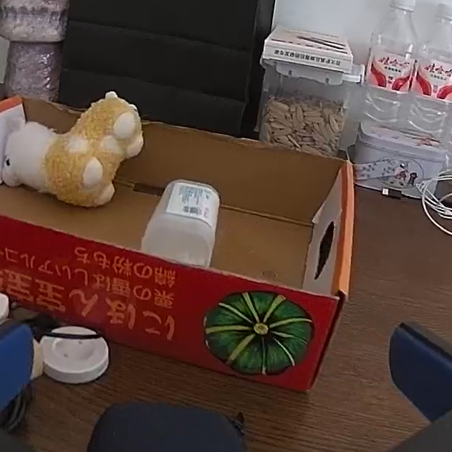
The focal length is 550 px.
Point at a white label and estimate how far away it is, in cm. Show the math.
Pixel: (194, 200)
Edges: (170, 194), (218, 208)
Span in pixels = √((218 - 170)² + (208 - 194)²) = 50 px
True span ≈ 3.3 cm
Distance from the camera = focal length · true span / span in pixels = 550 · 3.3 / 50 = 36.3 cm
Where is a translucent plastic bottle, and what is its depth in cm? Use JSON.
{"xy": [395, 41], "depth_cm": 65.9}
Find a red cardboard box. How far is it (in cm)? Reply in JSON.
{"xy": [259, 314], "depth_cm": 28.6}
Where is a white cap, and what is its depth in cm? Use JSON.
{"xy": [70, 361], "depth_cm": 28.9}
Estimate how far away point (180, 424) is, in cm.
24.1
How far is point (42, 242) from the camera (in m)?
0.302
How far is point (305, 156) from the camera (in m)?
0.482
